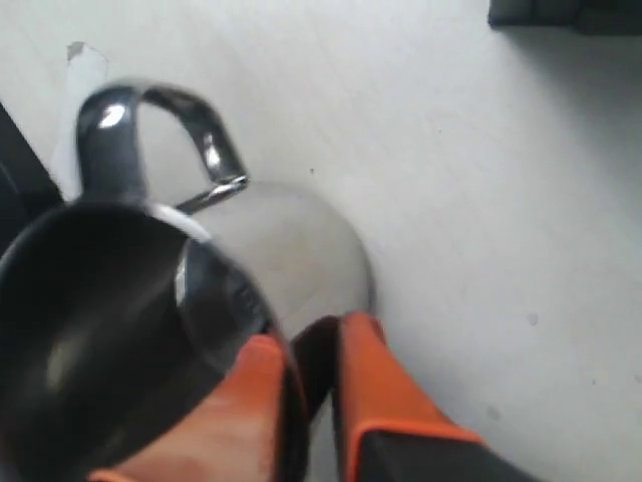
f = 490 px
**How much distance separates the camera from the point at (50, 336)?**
In this image, the depth of the point at (50, 336) is roughly 5.2 in.

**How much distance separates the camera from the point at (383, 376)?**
In this image, the depth of the point at (383, 376) is roughly 3.4 in.

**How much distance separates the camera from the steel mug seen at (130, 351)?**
In this image, the depth of the steel mug seen at (130, 351) is roughly 5.9 in.

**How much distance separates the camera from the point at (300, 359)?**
In this image, the depth of the point at (300, 359) is roughly 3.9 in.

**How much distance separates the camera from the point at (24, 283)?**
In this image, the depth of the point at (24, 283) is roughly 5.0 in.

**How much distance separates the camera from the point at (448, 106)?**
In this image, the depth of the point at (448, 106) is roughly 6.0 in.

